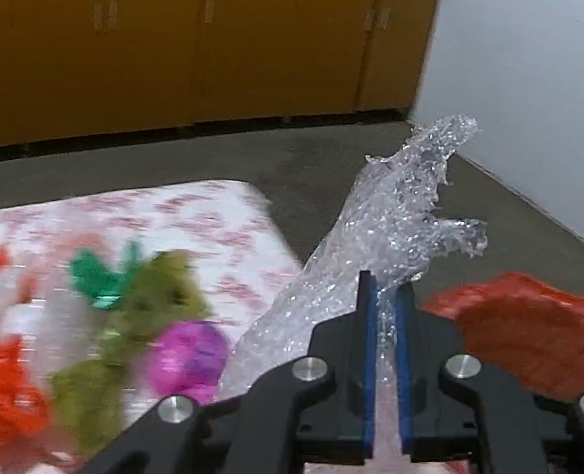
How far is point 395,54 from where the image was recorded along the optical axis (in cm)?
190.8

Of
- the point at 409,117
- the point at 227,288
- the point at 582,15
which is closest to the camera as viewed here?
the point at 227,288

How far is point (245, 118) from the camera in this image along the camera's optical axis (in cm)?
183.1

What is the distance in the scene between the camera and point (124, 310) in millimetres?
314

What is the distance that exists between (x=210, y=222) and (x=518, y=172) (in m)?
1.56

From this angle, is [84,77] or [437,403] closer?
[437,403]

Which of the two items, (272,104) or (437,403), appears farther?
(272,104)

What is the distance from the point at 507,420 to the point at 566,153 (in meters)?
1.70

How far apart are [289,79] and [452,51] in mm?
798

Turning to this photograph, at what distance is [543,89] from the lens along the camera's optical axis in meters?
1.42

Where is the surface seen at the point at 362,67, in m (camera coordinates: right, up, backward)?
(0.312, 0.789, -1.888)

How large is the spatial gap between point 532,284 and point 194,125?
1.70m

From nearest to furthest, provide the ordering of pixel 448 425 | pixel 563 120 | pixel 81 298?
pixel 448 425
pixel 81 298
pixel 563 120

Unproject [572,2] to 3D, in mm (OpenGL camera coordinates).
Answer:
(1019, 868, -1186)

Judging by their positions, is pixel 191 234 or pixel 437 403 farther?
pixel 191 234

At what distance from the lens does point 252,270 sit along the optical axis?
44.4 cm

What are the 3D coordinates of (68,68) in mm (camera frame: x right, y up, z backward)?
(-872, 579, -1386)

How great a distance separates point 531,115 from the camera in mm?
1503

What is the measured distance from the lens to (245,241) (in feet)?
1.58

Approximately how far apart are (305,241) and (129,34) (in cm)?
99.7

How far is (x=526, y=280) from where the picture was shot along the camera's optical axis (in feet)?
1.44

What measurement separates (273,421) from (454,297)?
1.301ft

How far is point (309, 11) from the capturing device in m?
1.62
